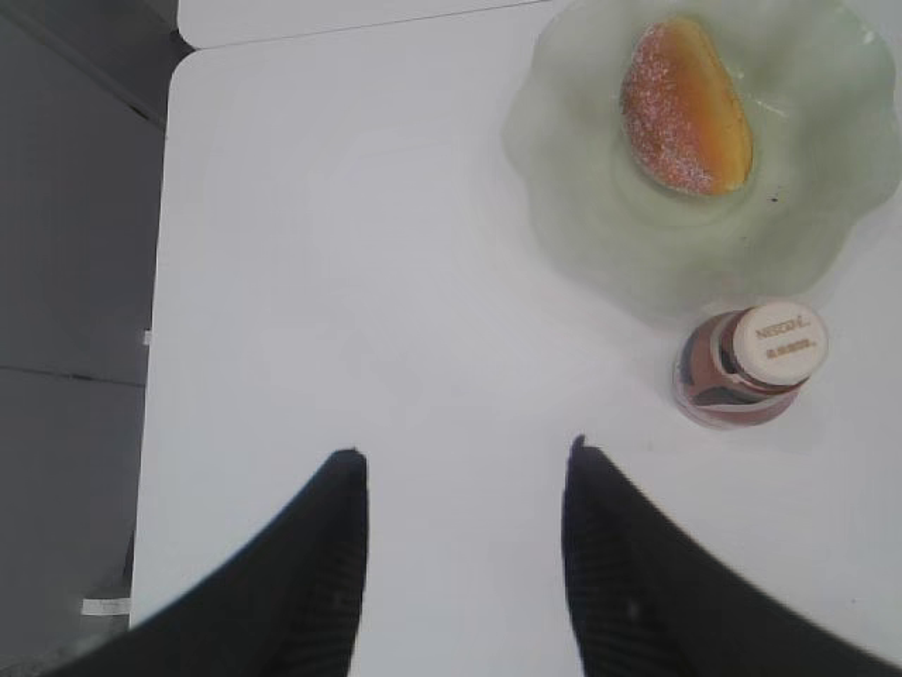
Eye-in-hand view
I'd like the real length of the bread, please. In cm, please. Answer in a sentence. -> The true length of the bread, not its pixel size, is 11 centimeters.
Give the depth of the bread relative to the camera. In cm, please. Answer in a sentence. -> The distance between the lens and the bread is 39 centimeters.
